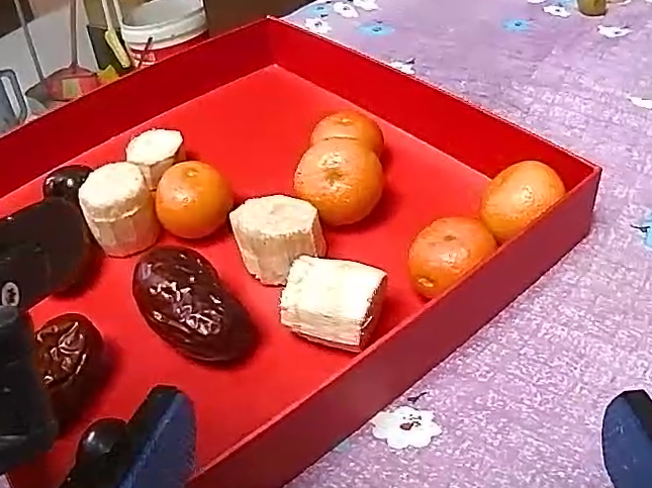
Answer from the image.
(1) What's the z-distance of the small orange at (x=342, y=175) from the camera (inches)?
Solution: 9.8
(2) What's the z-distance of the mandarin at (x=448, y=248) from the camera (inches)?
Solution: 8.5
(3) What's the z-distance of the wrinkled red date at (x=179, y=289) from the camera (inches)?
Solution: 8.0
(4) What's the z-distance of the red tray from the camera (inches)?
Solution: 13.9
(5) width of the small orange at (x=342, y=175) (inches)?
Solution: 1.4
